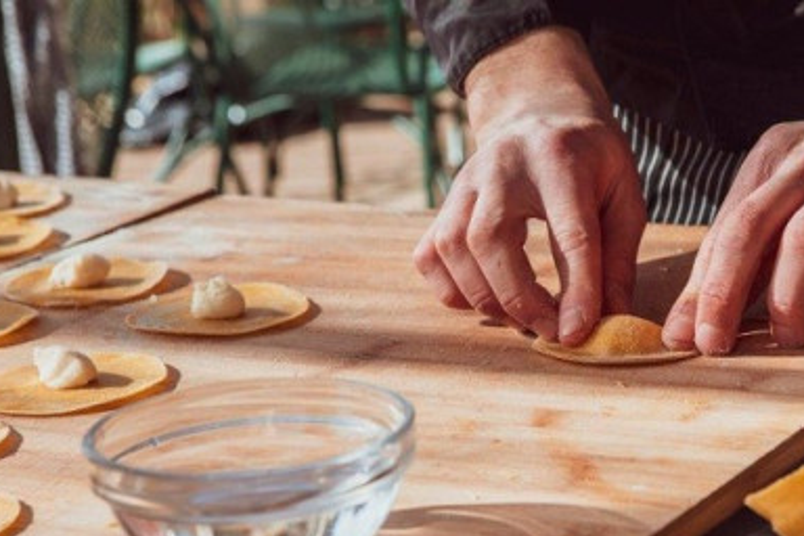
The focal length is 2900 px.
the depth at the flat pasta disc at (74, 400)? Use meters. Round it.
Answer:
About 1.3 m from the camera.
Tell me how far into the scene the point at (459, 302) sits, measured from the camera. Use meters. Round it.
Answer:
The point at (459, 302) sits about 1.4 m away.
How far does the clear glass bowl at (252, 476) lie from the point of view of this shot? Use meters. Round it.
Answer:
1.0 m from the camera.
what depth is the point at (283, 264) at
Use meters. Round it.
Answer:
About 1.5 m.
